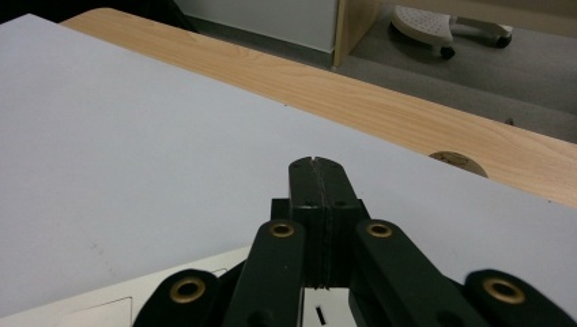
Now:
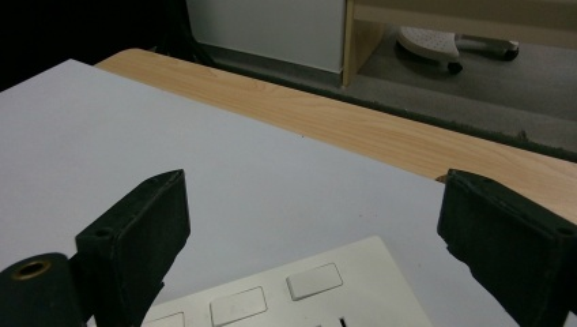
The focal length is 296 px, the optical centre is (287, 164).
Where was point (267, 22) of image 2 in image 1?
out of view
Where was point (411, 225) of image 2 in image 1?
[401, 204]
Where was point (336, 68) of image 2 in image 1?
[328, 48]
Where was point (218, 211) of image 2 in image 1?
[186, 184]
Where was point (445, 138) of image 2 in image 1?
[440, 114]
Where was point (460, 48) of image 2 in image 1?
[454, 33]
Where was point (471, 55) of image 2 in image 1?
[464, 40]
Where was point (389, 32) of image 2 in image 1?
[384, 12]
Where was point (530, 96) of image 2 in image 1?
[519, 84]
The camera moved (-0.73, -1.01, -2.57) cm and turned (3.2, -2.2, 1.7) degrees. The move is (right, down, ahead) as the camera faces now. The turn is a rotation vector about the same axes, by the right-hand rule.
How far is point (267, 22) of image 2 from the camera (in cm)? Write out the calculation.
In image 1: out of view, so can't triangulate
Estimated depth ≈ 143.3 cm
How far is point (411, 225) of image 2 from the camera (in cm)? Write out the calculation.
In image 1: (401, 204)
Lens distortion: small
With the camera's turn undone = (401, 204) rotated by (-3.2, 2.2, -1.7) degrees = (417, 218)
Shift in y = 218 − 225 = -7 px, too small to triangulate
Estimated depth ≈ 21.4 cm
